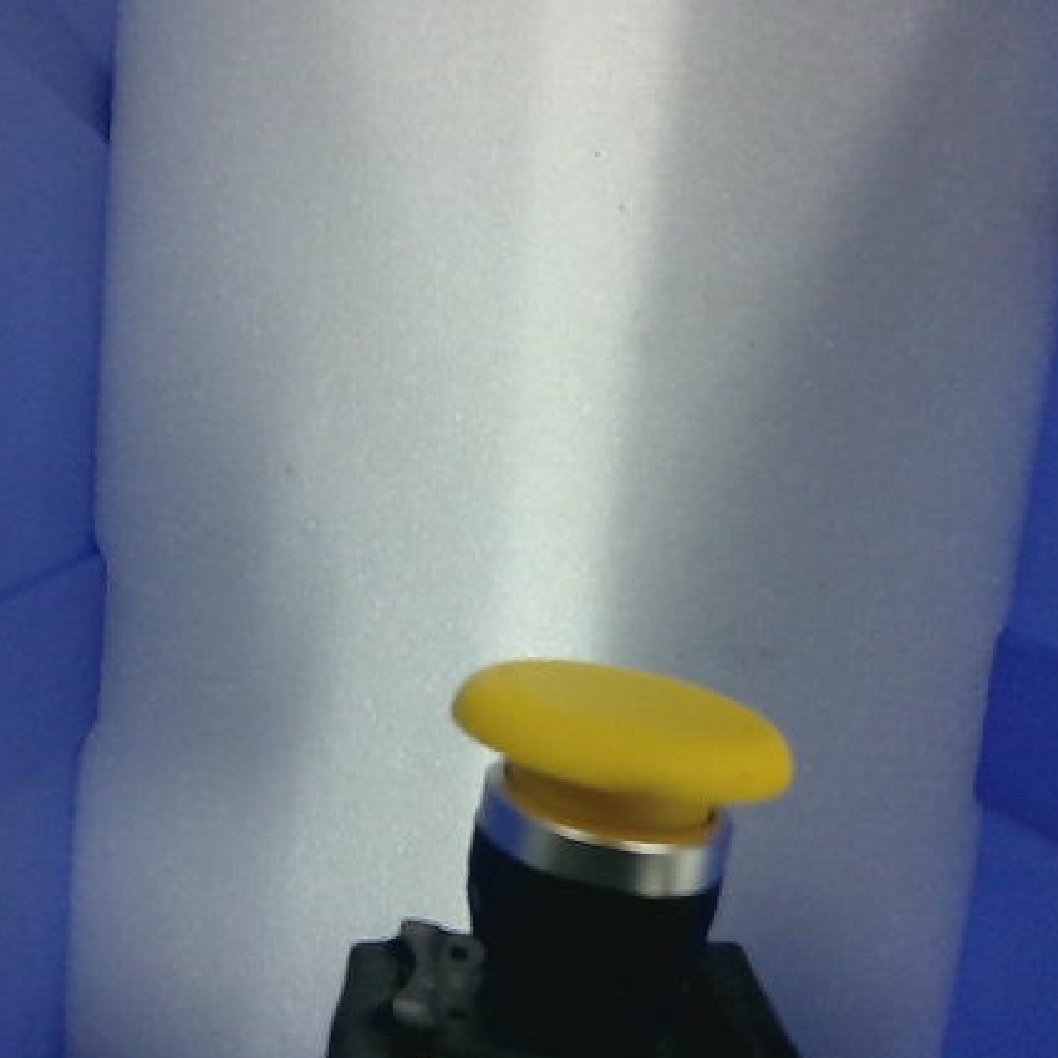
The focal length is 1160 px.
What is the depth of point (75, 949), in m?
0.222
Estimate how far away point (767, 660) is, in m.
0.221
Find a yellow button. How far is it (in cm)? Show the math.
Location: (618, 753)
Edges: (462, 725), (788, 782)
Size in the image = √((788 - 462)² + (782 - 725)²) = 331 px
Actual size ≈ 4.1 cm
Depth = focal length × actual size / size in the image = 1160 × 4.1 / 331 = 14.4 cm
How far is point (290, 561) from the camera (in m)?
0.214
